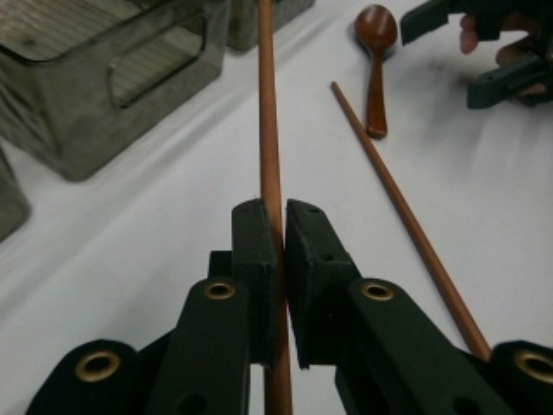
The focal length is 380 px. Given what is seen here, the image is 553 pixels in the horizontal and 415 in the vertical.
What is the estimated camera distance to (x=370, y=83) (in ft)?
1.032

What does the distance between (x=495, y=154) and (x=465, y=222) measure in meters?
0.085

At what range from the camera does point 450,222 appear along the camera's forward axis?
248 millimetres

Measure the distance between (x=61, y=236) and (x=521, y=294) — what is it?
0.255 metres

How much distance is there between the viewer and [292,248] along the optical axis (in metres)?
0.089

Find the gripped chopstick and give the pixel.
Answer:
(270, 130)

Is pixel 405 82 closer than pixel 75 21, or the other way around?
pixel 75 21

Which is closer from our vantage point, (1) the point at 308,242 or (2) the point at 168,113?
(1) the point at 308,242

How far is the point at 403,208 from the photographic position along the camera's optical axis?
24.2cm

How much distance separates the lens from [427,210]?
25.1 cm

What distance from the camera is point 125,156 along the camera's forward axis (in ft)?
0.728

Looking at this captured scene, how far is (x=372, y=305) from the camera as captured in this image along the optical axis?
0.067 m

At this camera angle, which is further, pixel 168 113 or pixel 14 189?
pixel 168 113

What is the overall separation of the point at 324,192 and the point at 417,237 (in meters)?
0.061

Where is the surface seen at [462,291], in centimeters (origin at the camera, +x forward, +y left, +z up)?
(21.8, -10.3, -4.7)

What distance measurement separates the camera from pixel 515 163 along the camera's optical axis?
30.1 cm

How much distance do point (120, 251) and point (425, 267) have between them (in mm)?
170

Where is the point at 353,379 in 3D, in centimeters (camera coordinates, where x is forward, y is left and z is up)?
(7.0, -1.4, -3.1)
